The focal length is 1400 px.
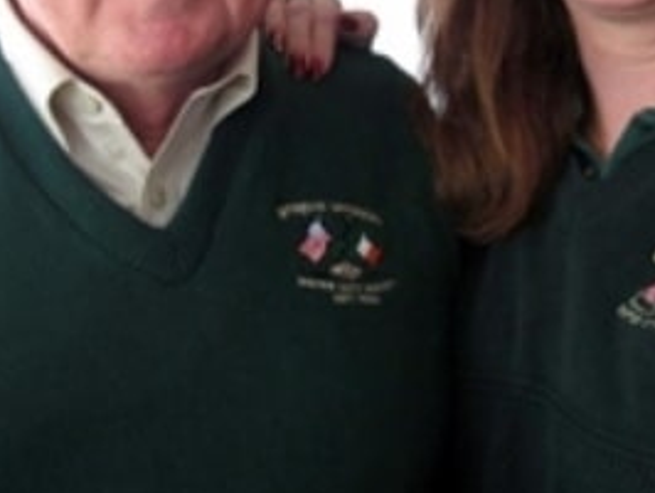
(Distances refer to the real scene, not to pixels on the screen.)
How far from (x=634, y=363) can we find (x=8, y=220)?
21.3 inches

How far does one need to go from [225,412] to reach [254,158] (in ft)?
0.78

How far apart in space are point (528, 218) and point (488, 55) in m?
0.21

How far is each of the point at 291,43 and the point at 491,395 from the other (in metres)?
0.39

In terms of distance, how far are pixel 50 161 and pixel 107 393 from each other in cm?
20

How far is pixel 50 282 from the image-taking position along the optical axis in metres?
1.11

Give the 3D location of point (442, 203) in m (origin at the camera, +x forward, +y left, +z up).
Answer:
(1.37, -0.11, 0.04)

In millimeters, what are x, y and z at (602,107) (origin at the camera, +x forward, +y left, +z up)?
(1413, -279, 141)

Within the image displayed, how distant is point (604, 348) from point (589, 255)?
92 mm

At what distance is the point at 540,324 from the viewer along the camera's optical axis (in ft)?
4.28

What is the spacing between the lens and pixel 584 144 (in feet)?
4.57

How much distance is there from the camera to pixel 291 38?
1.38 m

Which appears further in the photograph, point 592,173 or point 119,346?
point 592,173

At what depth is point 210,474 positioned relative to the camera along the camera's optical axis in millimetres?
1129

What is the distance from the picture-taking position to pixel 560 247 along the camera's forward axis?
1324 mm

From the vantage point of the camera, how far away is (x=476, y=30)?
1.50 m

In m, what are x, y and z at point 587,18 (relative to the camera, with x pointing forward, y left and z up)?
(1.38, -0.26, 0.23)

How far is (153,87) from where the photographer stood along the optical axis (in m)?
1.21

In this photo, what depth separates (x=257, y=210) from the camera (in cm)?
122

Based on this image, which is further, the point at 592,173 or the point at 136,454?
the point at 592,173
